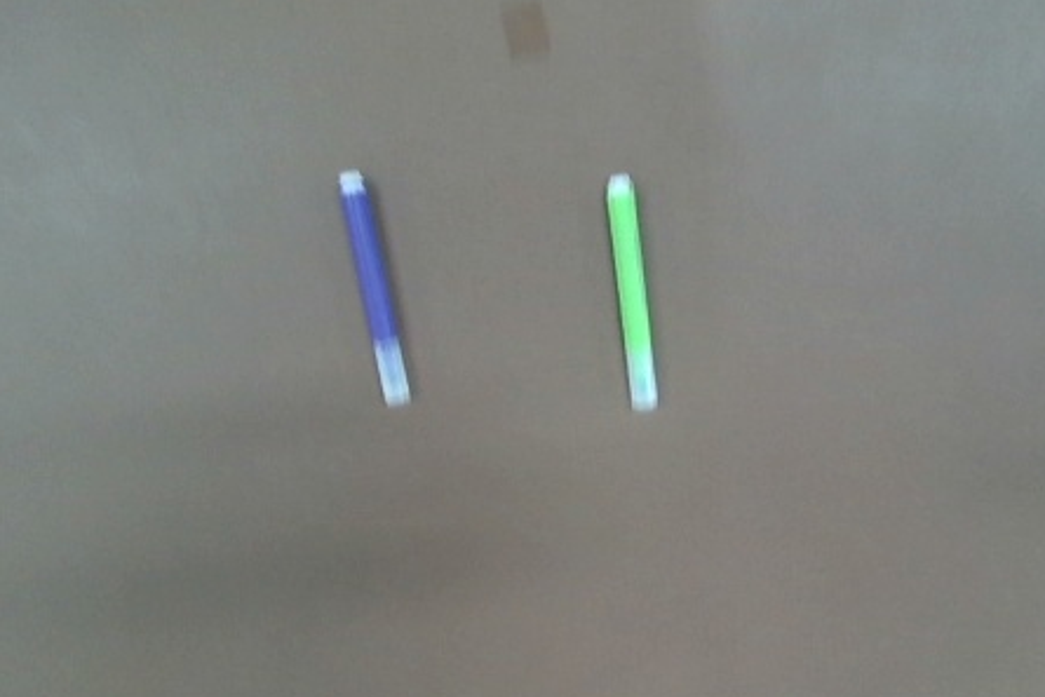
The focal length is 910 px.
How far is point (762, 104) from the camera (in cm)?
51.2
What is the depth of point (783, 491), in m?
0.568
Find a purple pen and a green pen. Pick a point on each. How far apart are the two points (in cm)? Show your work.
Purple pen: at (376, 287), depth: about 54.1 cm
Green pen: at (632, 289), depth: about 53.5 cm
Difference in the image plane: about 15.2 cm
Depth difference = 54.1 - 53.5 = 0.6 cm
Straight-line distance = sqrt(difference in the image plane^2 + depth difference^2) = sqrt(15.2^2 + 0.6^2) = 15.2 cm
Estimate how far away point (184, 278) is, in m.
0.543
